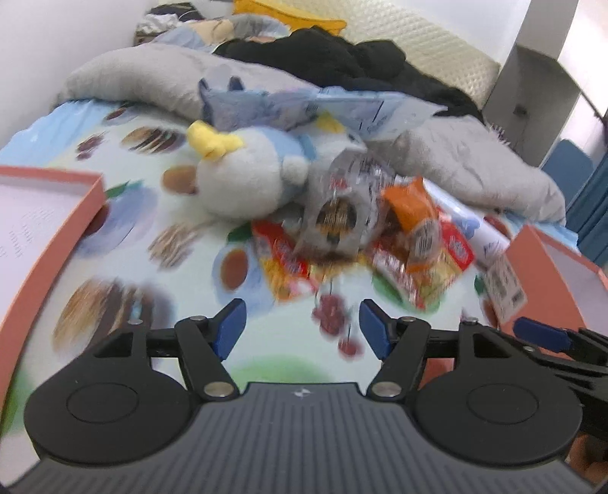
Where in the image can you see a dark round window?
(334,220)

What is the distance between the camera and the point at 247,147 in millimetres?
259

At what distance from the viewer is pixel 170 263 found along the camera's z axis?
0.247 m

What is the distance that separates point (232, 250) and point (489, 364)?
25.6 centimetres

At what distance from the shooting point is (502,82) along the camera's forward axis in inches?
57.72

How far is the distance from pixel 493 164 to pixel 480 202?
0.448 feet

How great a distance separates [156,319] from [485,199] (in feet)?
2.053

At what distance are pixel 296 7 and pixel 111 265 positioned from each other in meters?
1.750

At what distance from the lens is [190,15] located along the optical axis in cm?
122.7

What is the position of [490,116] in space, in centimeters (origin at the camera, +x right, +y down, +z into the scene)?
(139.9, -91.8, 166.6)

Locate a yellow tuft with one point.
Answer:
[206, 140]

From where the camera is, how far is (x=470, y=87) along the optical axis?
5.013 ft

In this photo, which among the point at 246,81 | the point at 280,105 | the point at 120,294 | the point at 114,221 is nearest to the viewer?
the point at 120,294

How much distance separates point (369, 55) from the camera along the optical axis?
635 mm

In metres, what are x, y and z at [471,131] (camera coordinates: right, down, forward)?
(0.489, -0.314, 0.685)

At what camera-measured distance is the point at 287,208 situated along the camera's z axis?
1.162 ft

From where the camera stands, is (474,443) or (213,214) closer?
(474,443)

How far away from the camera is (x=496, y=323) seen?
31.8cm

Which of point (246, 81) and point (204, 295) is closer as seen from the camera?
point (204, 295)
